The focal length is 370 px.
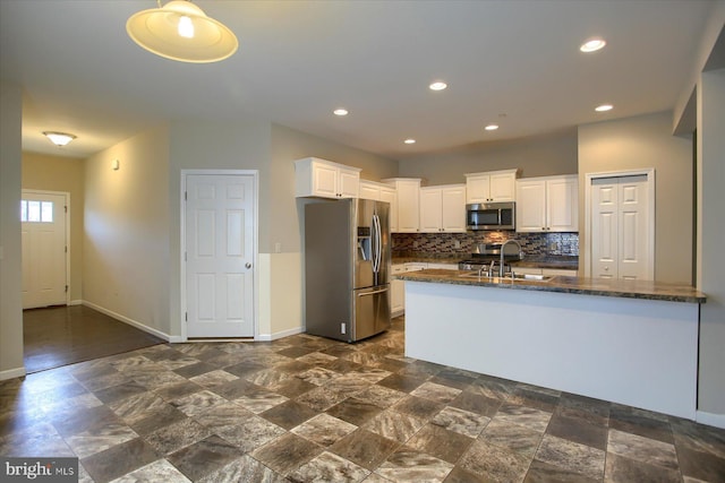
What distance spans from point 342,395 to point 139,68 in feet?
10.8

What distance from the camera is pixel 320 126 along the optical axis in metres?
4.82

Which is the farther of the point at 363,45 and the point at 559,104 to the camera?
the point at 559,104

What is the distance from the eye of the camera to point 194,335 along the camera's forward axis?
4656 millimetres

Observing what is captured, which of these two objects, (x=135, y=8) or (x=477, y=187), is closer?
(x=135, y=8)

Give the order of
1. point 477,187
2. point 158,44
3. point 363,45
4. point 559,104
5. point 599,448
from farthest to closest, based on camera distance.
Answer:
point 477,187 > point 559,104 > point 363,45 > point 599,448 > point 158,44

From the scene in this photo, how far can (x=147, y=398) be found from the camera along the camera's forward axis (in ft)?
9.91

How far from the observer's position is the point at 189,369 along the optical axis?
369cm

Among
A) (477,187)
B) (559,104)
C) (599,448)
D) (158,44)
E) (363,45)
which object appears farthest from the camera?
(477,187)

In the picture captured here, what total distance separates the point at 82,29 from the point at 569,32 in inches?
135

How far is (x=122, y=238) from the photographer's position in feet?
18.5

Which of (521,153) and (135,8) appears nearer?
(135,8)

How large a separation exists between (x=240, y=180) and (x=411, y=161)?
3507mm

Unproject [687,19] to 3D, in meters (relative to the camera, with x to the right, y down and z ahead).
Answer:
(2.17, -1.48, 2.47)

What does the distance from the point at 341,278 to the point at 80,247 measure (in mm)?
5683

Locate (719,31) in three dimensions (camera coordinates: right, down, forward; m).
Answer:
(2.14, -1.26, 2.21)

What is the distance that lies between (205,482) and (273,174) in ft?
11.4

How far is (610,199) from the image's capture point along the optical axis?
457 cm

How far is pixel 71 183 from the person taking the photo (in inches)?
275

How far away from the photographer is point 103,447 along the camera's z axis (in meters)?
2.32

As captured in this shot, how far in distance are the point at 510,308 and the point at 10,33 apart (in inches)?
175

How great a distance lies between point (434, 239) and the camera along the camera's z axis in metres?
6.87

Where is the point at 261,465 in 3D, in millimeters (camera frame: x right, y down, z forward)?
(-584, 1293, 2131)
